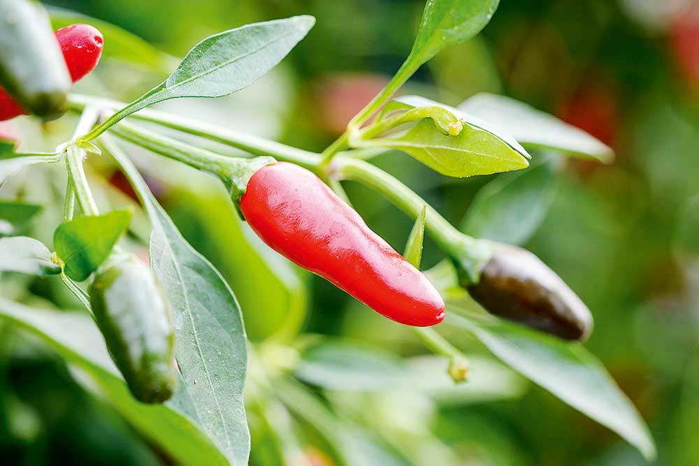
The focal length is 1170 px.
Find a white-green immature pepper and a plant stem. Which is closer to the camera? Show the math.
White-green immature pepper: pixel (135, 325), depth ~ 17.3 cm
Plant stem: pixel (302, 159), depth ~ 22.6 cm
Comparison: 17.3 < 22.6
Answer: white-green immature pepper
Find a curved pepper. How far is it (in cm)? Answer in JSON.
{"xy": [335, 243], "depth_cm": 19.9}
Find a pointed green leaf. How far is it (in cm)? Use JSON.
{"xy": [226, 63], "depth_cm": 20.7}
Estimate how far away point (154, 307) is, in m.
0.174
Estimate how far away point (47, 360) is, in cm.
29.4
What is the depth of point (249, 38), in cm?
20.9
